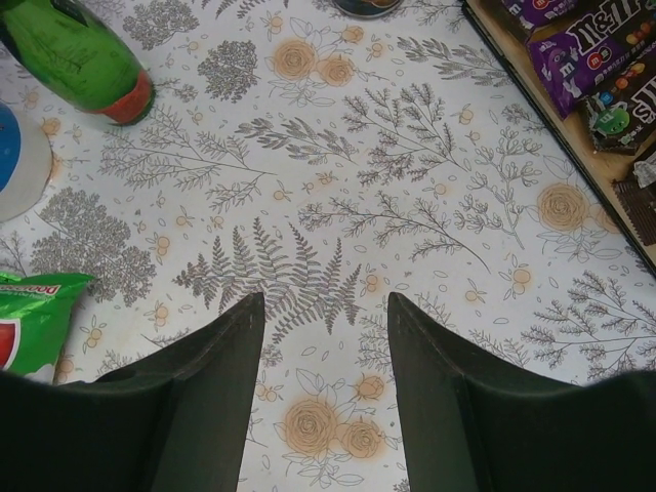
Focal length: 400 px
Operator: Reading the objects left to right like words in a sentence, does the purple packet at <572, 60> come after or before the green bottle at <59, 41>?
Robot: after
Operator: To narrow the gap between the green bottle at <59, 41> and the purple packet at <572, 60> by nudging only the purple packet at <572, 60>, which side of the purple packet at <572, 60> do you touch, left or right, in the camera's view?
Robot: right
